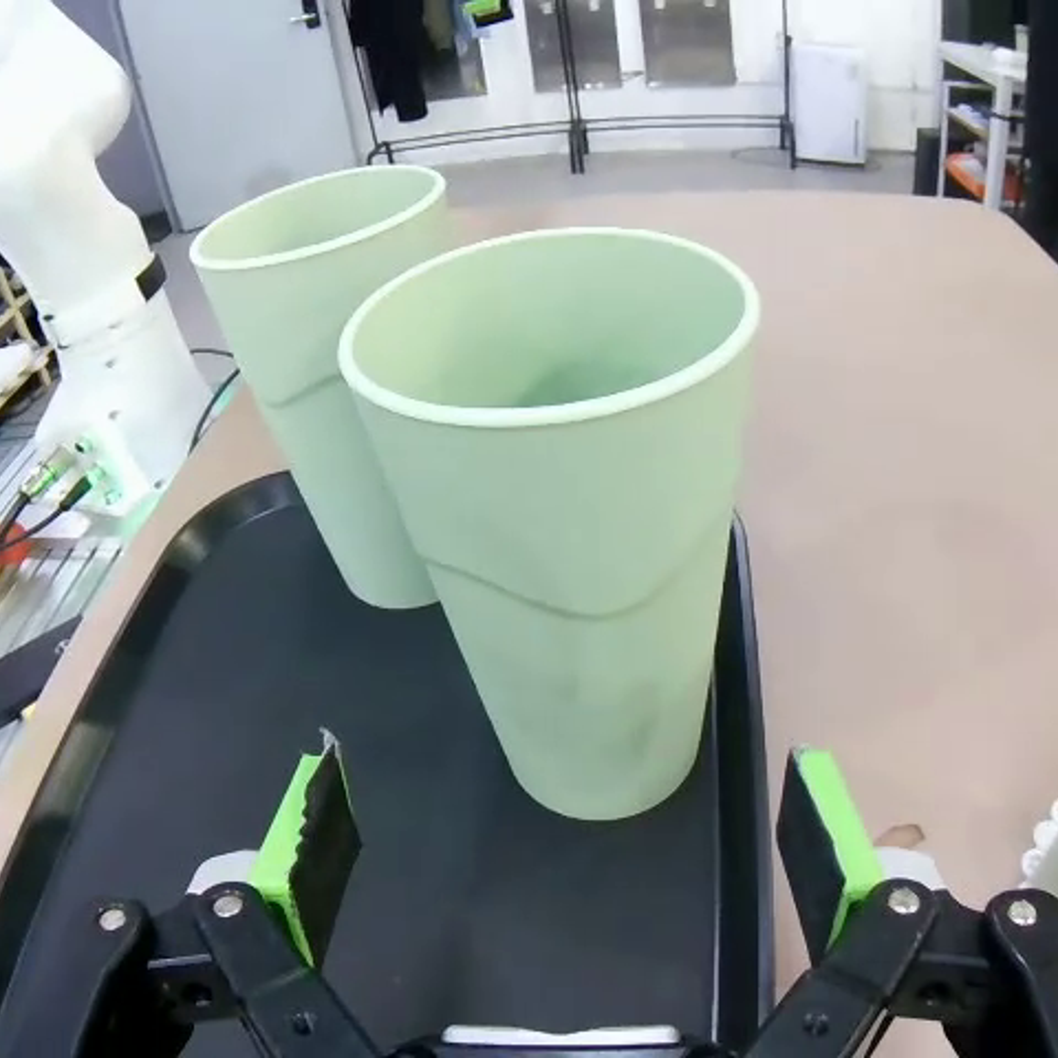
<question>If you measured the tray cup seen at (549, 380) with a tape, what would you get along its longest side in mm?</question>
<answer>141 millimeters</answer>
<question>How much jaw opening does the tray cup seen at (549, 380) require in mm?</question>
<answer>73 millimeters</answer>
